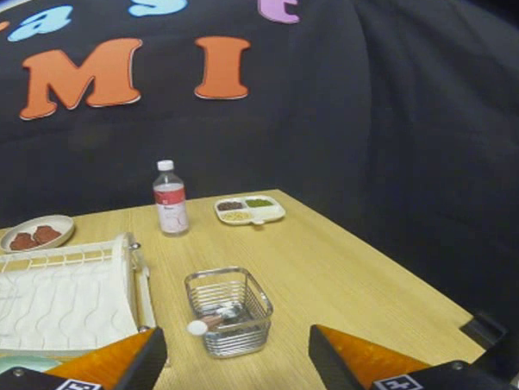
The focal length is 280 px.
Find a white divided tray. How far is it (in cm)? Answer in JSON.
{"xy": [250, 210], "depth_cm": 63.3}
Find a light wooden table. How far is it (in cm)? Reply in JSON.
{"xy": [323, 294], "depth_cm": 37.2}
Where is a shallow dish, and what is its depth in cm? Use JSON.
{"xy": [37, 233], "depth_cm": 54.9}
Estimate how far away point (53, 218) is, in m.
0.617
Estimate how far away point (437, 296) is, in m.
0.331
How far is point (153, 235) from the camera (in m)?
0.568
